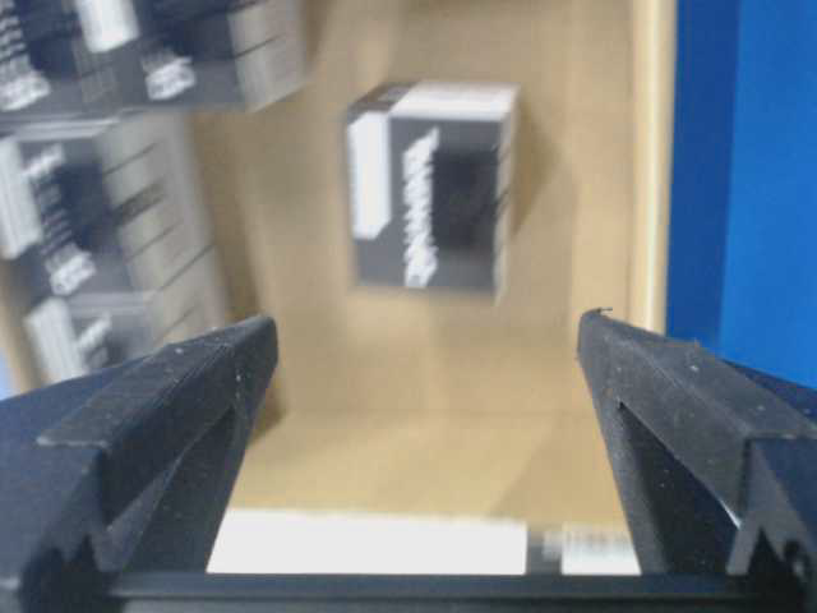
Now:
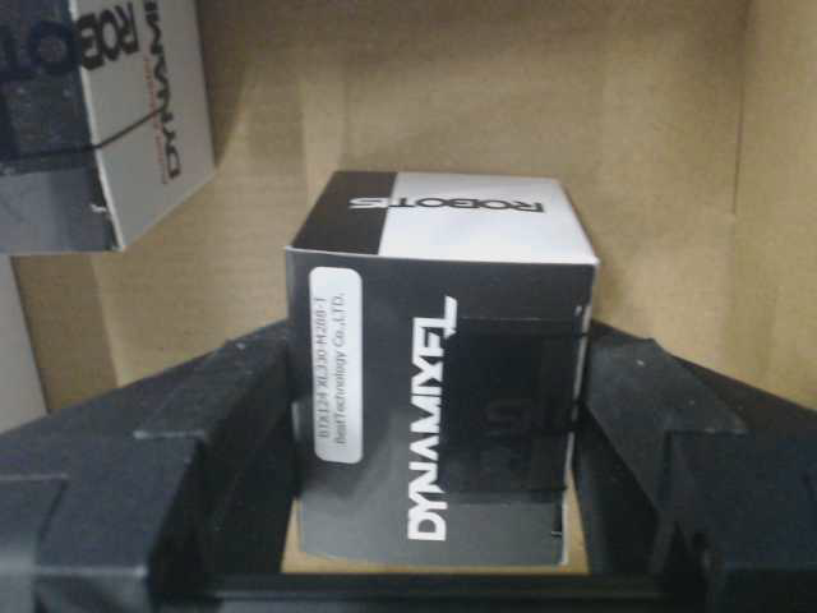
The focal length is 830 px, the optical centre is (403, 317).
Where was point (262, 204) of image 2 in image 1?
[335, 102]
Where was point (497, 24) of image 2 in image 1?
out of view
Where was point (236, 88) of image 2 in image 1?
[321, 29]
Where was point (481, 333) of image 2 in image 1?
[446, 145]
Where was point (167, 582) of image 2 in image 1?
on the gripper
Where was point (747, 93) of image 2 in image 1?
[627, 28]
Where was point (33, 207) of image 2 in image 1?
[215, 81]
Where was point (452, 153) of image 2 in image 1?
[450, 68]
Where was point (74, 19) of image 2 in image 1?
out of view
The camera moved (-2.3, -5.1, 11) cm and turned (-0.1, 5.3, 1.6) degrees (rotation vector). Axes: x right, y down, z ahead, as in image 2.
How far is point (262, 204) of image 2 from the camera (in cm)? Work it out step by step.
Same point in image 1: (335, 102)
Lens distortion: small
Corrected for the turn = (335, 102) rotated by (0.1, -5.3, -1.6) degrees = (251, 101)
Disparity in y = 101 - 204 = -103 px
Pixels from centre = 101 - 317 = -216 px
Depth = (focal length * move down - pixels from centre * move ahead) / disparity = (830 * (-5.1) - (-216) * 11) / (-103) = (-4233 - (-2376)) / (-103) = -1857 / (-103) = 18.0 cm
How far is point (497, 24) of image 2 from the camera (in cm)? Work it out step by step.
Same point in image 1: out of view, so can't triangulate
Estimated depth: about 16.2 cm
